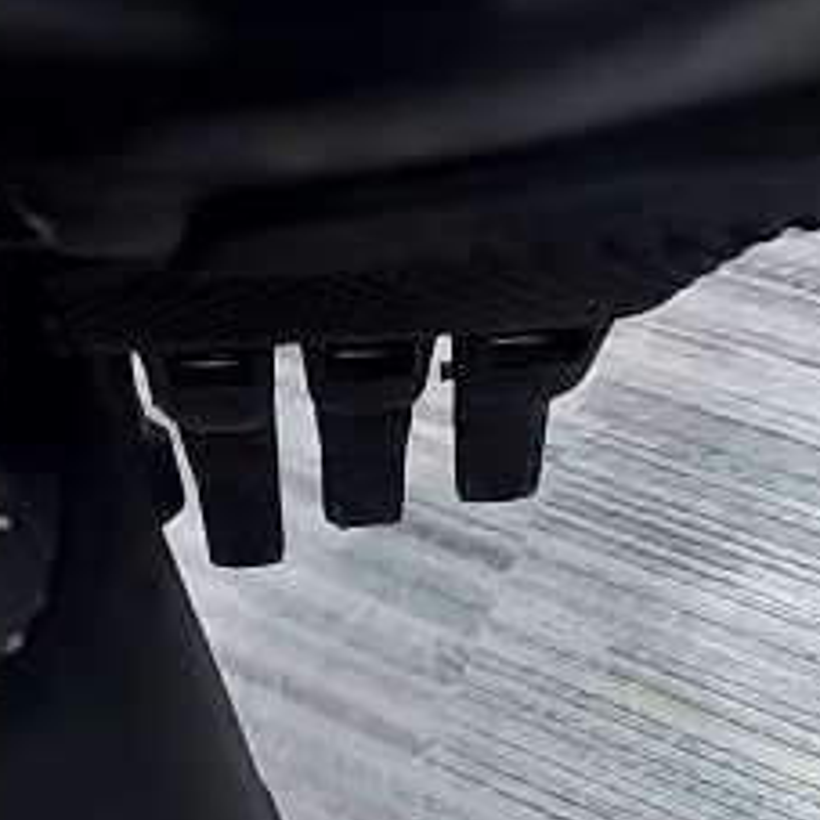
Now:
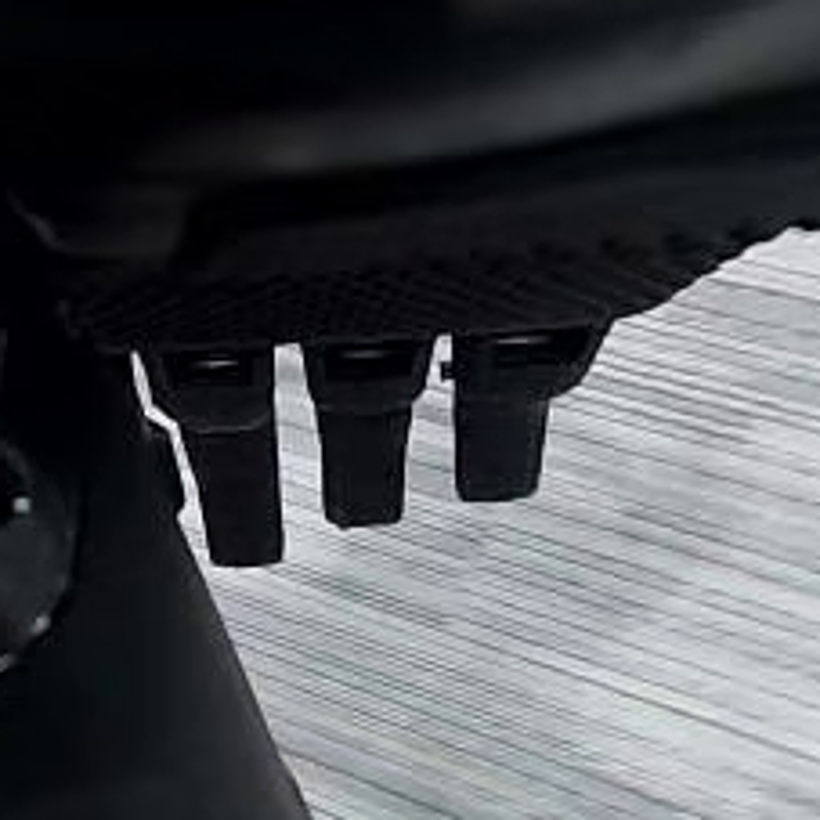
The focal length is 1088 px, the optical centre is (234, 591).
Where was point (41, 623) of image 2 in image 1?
on the gripper
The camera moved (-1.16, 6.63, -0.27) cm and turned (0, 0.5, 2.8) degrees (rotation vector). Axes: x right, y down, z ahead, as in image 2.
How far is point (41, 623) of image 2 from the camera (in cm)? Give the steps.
In image 1: it moves with the camera, so can't triangulate
Estimated depth ≈ 6.6 cm
